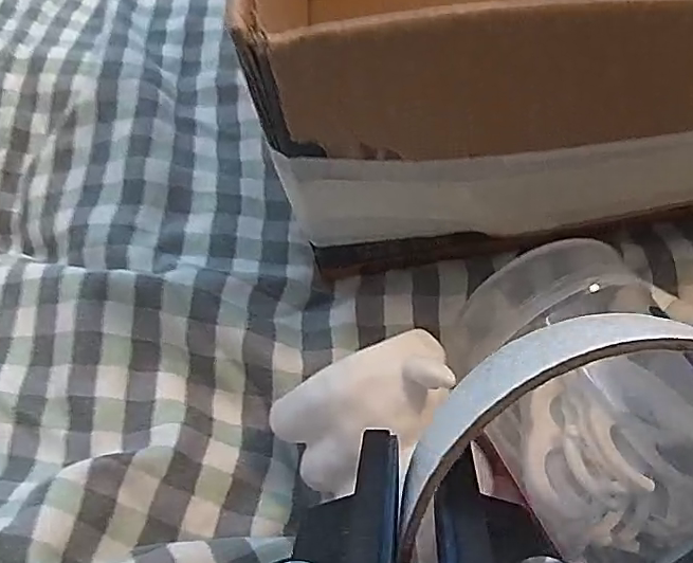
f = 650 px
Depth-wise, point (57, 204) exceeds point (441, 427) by one hundred thirty-three millimetres.
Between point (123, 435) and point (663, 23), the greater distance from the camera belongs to point (123, 435).
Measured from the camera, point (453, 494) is ninety-eight millimetres away.
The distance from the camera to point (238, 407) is one hundred ninety-one millimetres.
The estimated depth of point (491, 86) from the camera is one hundred fifty-one millimetres.
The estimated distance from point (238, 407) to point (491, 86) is one hundred sixteen millimetres.
